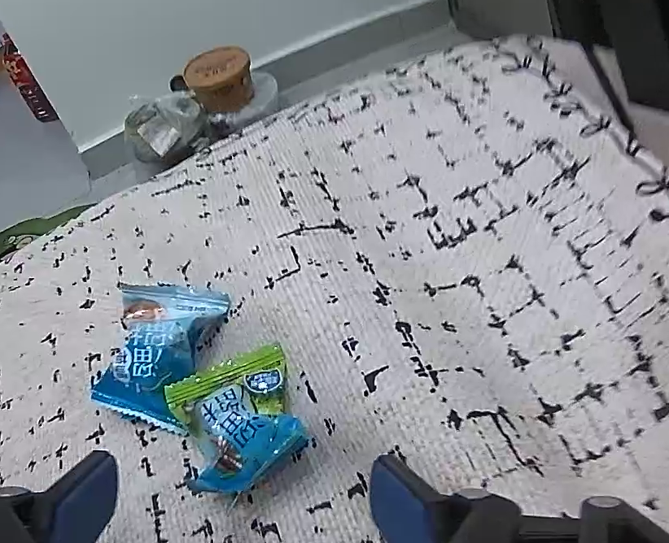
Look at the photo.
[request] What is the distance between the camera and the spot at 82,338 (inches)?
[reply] 10.9 inches
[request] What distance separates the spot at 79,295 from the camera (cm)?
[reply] 30.6 centimeters
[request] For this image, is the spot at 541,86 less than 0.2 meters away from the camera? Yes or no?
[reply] no
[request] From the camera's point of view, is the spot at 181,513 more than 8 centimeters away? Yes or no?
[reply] yes
